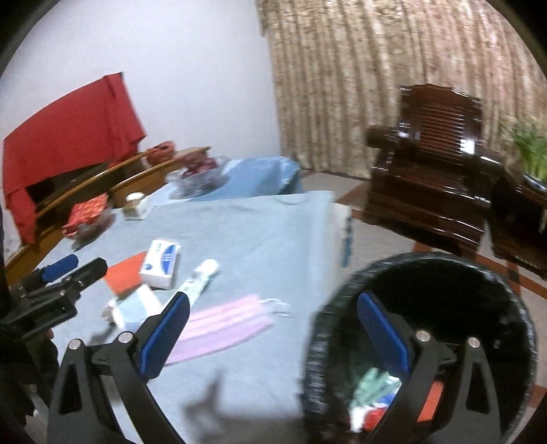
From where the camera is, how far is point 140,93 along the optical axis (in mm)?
1235

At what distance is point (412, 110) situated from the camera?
1165 millimetres

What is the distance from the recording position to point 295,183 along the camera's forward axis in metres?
1.085

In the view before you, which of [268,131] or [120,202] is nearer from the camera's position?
[120,202]

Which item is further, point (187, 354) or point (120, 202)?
point (120, 202)

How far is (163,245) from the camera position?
0.383 meters

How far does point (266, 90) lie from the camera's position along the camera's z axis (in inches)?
84.25

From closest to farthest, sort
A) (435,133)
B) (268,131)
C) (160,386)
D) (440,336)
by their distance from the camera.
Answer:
(160,386), (440,336), (435,133), (268,131)

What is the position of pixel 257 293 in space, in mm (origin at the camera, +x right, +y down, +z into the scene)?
(-24, 89, 302)

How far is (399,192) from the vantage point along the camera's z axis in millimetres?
1042

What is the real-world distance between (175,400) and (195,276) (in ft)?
0.679

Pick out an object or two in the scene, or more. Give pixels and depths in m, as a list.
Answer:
- dark slatted wooden armchair (434,164): 1.179 m
- black bag (424,273): 0.260 m
- pink pleated face mask (218,324): 0.258 m

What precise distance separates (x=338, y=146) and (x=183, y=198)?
6.099 ft

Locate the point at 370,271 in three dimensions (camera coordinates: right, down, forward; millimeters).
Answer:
(132, 53, 262)

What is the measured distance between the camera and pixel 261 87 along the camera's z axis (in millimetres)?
2068

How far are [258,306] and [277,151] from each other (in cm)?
257.7

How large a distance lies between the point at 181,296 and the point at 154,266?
0.274 meters

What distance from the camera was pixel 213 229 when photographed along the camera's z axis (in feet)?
1.585
